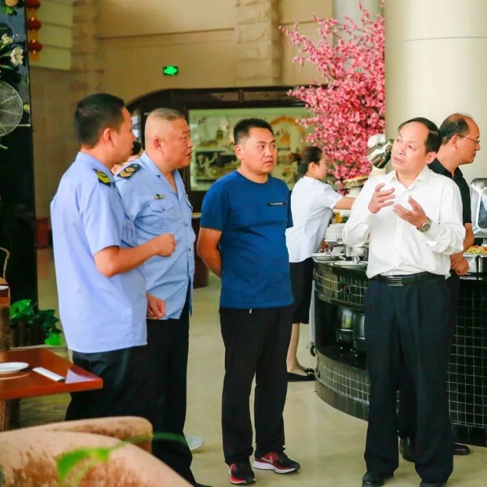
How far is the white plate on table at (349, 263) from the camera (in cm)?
529.3
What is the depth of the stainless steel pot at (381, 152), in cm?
527.7
